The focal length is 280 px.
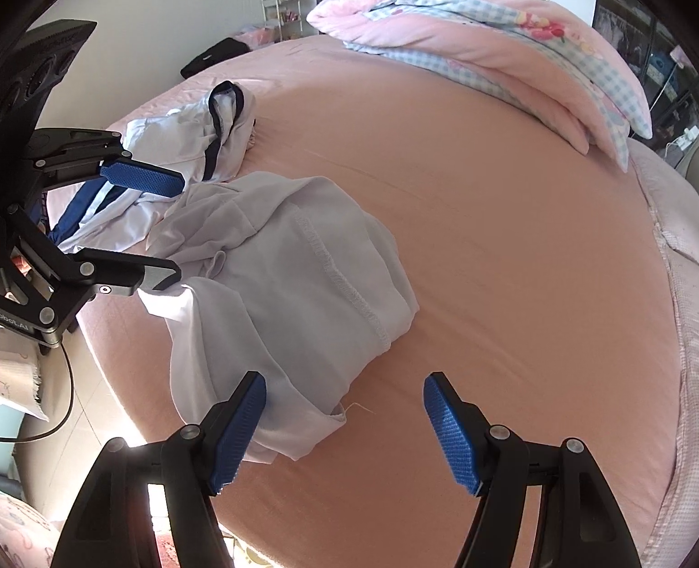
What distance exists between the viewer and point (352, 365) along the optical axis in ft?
0.465

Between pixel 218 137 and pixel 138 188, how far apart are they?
0.181 metres

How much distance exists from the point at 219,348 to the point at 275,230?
7.1 centimetres

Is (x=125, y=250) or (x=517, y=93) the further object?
(x=517, y=93)

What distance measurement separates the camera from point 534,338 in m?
0.202

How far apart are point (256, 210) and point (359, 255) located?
6.4 cm

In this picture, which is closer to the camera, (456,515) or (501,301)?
(456,515)

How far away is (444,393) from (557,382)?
0.170 meters

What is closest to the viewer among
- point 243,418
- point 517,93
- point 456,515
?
point 243,418

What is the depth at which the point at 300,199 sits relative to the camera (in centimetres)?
16.0

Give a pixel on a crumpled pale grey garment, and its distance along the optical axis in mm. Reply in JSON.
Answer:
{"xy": [296, 266], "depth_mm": 146}

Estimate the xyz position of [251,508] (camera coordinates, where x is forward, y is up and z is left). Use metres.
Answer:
(0.138, -0.154, 0.068)

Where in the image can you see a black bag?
(216, 57)

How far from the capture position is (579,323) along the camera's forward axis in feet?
0.678

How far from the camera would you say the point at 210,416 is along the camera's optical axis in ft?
0.255

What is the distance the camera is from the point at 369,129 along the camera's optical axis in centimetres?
38.1

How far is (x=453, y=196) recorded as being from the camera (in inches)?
11.59

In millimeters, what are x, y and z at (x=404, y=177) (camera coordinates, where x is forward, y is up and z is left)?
(312, 127, -65)

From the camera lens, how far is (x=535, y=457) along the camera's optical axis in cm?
5.9
